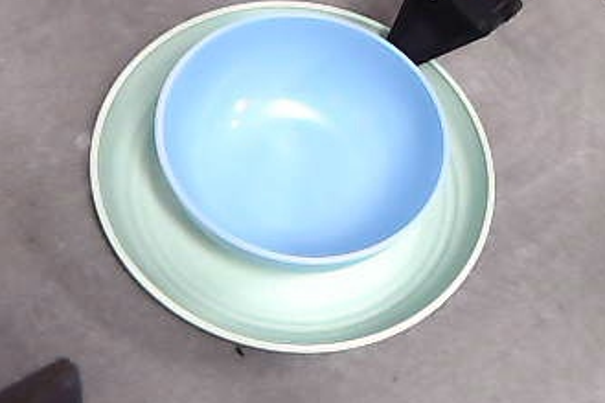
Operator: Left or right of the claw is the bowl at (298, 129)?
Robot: Left, judging by the image.
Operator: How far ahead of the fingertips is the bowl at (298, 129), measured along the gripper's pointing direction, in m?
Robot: About 0.322 m.
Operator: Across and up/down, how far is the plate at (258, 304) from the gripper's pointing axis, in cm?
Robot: Shift 6.4 cm to the left and 12.3 cm down.
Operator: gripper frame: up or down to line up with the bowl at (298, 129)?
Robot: In the gripper frame, pointing straight at the bowl at (298, 129) requires the gripper to move down.
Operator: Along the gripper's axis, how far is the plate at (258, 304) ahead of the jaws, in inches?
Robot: The plate at (258, 304): 9.5 in.
